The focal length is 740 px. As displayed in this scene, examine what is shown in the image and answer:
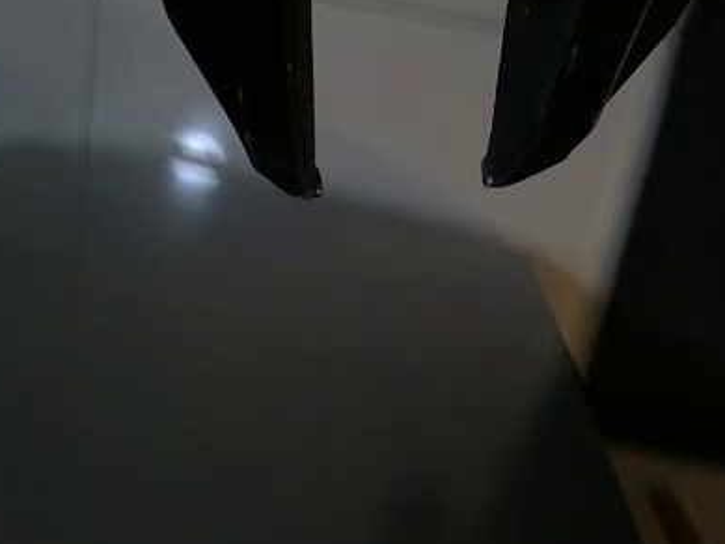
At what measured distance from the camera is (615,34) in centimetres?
7.6

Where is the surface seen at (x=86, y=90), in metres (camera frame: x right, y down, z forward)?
(-0.290, -0.191, 0.768)

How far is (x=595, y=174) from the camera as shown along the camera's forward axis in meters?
0.724

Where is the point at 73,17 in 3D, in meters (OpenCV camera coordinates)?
(-0.299, -0.263, 0.754)

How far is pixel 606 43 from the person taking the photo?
0.252 feet

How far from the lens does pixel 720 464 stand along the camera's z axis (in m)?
0.796

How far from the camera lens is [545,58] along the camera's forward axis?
0.084 meters

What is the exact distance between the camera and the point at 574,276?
757 millimetres

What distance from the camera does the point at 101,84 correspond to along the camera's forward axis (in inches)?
30.03

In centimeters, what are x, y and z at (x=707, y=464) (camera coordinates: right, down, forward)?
(36.7, 20.6, 79.7)

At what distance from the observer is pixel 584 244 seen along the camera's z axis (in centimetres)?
74.7

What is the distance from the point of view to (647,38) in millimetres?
77
